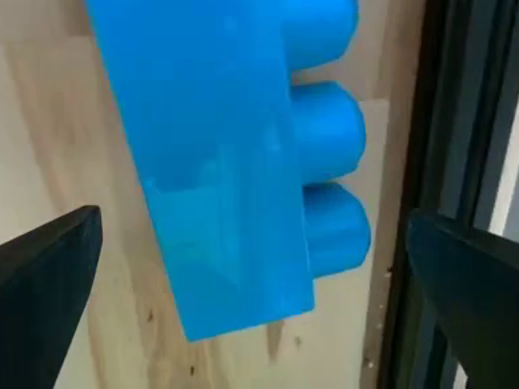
- the chunky blue block @ column 196, row 23 vertical offset from gripper line, gripper frame: 4.9 centimetres up
- the chunky blue block @ column 196, row 23 horizontal side vs hand: left
